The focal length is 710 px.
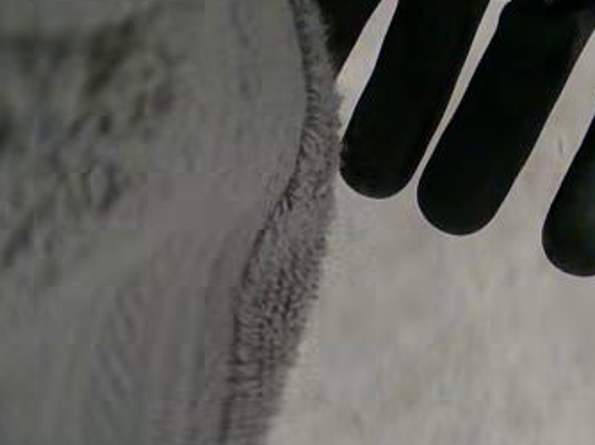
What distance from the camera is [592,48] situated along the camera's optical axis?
0.592m

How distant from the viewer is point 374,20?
68.3 centimetres

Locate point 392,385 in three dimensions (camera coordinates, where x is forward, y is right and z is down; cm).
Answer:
(59.9, 8.3, 14.1)

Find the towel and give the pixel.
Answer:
[36, 276]

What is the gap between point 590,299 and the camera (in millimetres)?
548

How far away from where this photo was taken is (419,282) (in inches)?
24.05

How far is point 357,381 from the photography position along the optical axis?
0.614 meters

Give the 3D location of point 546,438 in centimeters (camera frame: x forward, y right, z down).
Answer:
(53.8, 19.9, 17.3)

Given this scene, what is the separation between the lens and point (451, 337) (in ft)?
1.929

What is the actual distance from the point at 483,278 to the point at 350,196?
148 millimetres

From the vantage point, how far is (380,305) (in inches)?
24.43

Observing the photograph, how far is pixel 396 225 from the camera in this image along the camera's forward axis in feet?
2.072
